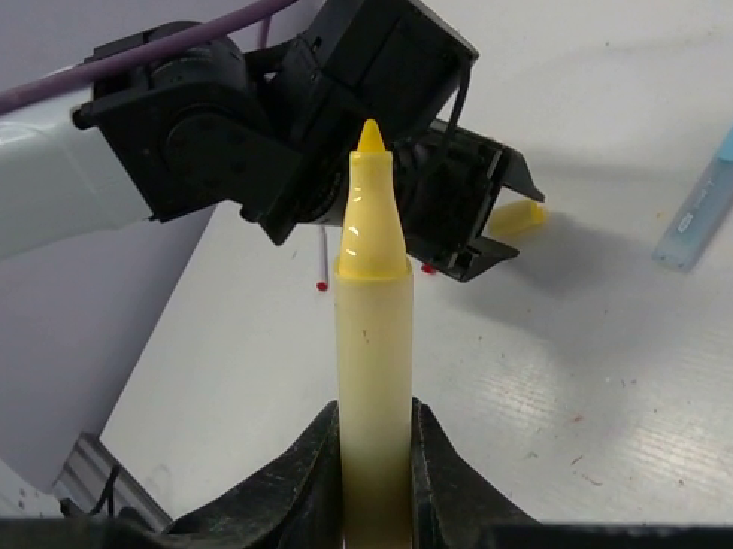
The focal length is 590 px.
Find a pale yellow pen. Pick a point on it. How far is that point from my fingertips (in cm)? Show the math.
Where the fingertips would meet: pixel (378, 416), depth ≈ 14.9 cm
Pale yellow pen: pixel (375, 331), depth ≈ 10.3 cm
Ahead = object depth − fingertip depth = 10.3 − 14.9 = -4.6 cm
Right of the fingertips ≈ 0.1 cm
Down from the fingertips ≈ -2.0 cm
Straight-line distance = √(ahead² + right² + down²) = √((-4.6)² + 0.1² + (-2.0)²) = 5.0 cm
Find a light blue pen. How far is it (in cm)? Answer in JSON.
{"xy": [717, 187], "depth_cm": 37.0}
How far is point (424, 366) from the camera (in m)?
0.479
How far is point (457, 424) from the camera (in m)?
0.439
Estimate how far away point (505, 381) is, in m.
0.428
